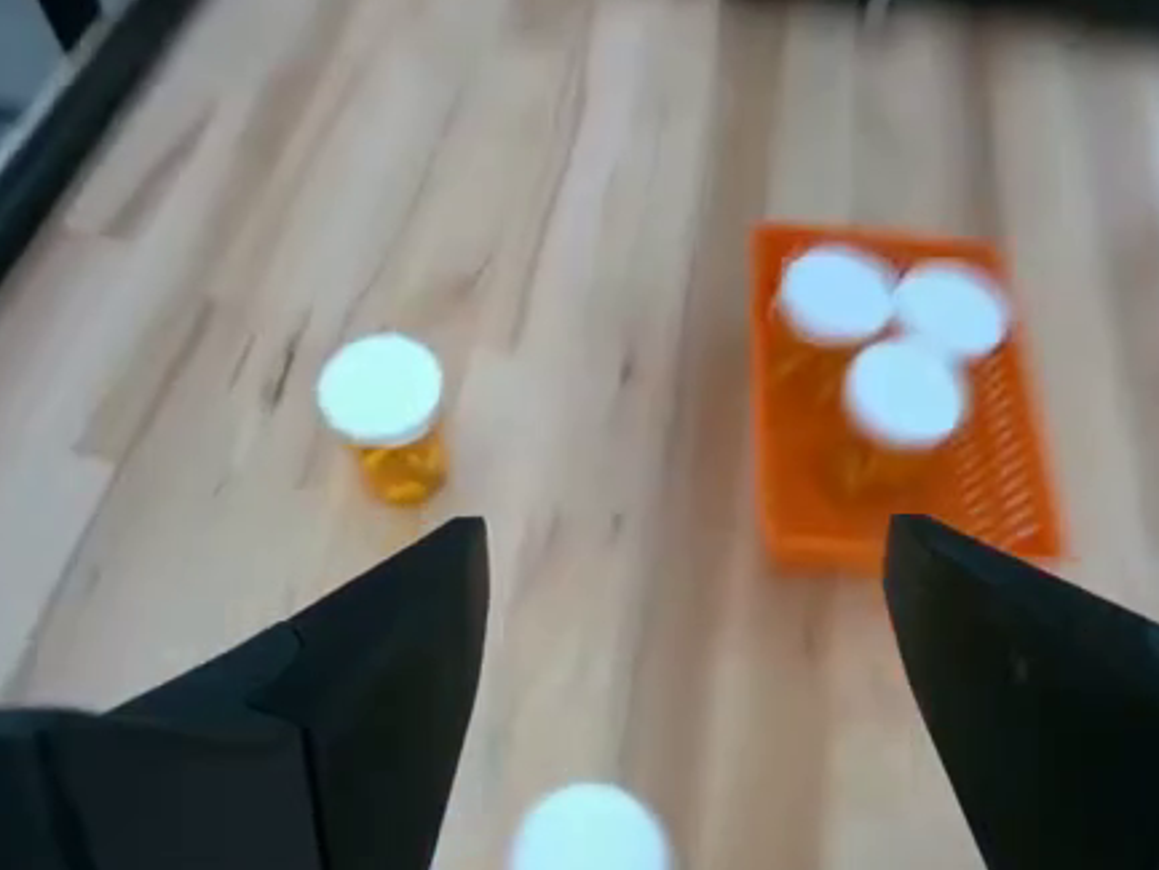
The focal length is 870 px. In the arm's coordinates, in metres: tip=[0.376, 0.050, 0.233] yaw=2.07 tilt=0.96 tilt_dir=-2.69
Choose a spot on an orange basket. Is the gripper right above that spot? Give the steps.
Orange basket: pixel (989, 491)
Spot straight below the gripper: (612, 808)
Error right in the picture ≈ 0.162 m
Error up in the picture ≈ 0.132 m
Picture right, in the arm's axes = (cos(yaw), sin(yaw)) = (cos(2.07), sin(2.07)) = (-0.479, 0.878)
Picture up, in the arm's axes = (-sin(yaw), cos(yaw)) = (-0.878, -0.479)
Move = error right · picture right + error up · picture up = 0.162 · (-0.479, 0.878) + 0.132 · (-0.878, -0.479) = (-0.193, 0.079) m
Goal = tip + move = (0.376, 0.050) + (-0.193, 0.079) = (0.183, 0.129) m
Length of the move = √((-0.193)² + 0.079²) = 0.209 m
Lined up (within 0.02 m)? 0.209 ≥ 0.02, so no
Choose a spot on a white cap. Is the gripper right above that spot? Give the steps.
White cap: pixel (381, 378)
Spot straight below the gripper: (612, 808)
Error right in the picture ≈ -0.087 m
Error up in the picture ≈ 0.144 m
Picture right, in the arm's axes = (cos(yaw), sin(yaw)) = (cos(2.07), sin(2.07)) = (-0.479, 0.878)
Picture up, in the arm's axes = (-sin(yaw), cos(yaw)) = (-0.878, -0.479)
Move = error right · picture right + error up · picture up = -0.087 · (-0.479, 0.878) + 0.144 · (-0.878, -0.479) = (-0.085, -0.145) m
Goal = tip + move = (0.376, 0.050) + (-0.085, -0.145) = (0.291, -0.095) m
Length of the move = √((-0.085)² + (-0.145)²) = 0.168 m
Lined up (within 0.02 m)? 0.168 ≥ 0.02, so no
